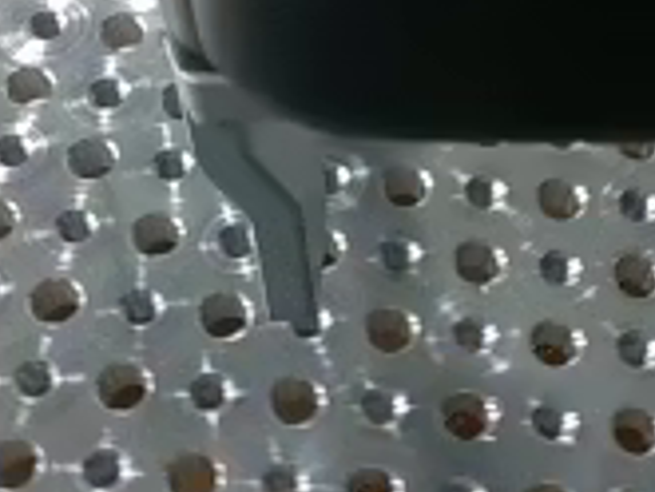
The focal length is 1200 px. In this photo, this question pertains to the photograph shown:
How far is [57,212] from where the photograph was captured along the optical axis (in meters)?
0.217

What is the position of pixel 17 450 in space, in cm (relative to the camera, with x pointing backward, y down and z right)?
(-19.9, 3.3, -4.9)

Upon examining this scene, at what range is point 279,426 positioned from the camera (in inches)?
7.80

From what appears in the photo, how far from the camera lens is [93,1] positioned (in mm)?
238

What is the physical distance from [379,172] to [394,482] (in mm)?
57

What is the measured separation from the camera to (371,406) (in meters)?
0.199

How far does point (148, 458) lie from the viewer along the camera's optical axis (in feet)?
0.646

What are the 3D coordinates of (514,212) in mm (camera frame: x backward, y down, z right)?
(-214, -6, 33)

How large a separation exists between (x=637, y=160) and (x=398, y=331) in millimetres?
56

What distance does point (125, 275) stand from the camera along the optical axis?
21.1cm

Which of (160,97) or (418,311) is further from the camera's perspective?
(160,97)

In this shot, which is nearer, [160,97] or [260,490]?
[260,490]

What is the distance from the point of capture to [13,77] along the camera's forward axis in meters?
0.231

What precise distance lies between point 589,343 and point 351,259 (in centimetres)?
4.4

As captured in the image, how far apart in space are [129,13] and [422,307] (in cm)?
8.3

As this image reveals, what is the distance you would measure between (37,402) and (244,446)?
0.113ft

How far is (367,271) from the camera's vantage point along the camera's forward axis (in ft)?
0.689

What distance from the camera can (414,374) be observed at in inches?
7.92

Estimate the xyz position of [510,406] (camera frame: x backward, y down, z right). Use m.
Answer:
(-0.198, 0.027, 0.030)

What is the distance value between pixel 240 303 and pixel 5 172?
0.049 meters

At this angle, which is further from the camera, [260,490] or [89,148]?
[89,148]
